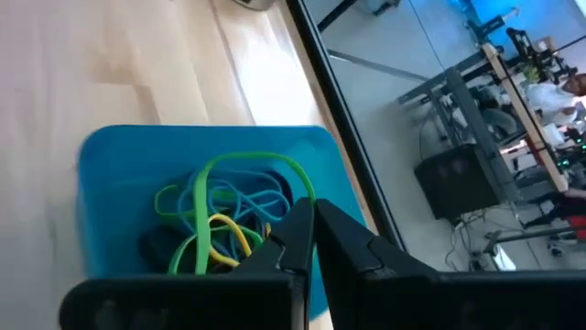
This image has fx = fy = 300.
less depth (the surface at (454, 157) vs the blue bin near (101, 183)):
blue bin near (101, 183)
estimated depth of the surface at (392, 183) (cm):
215.4
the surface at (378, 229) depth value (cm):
36.4
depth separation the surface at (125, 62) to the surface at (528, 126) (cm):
202.8
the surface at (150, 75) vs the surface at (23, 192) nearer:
surface at (23, 192)
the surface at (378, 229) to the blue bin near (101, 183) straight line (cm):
29.7
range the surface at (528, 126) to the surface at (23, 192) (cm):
288.4
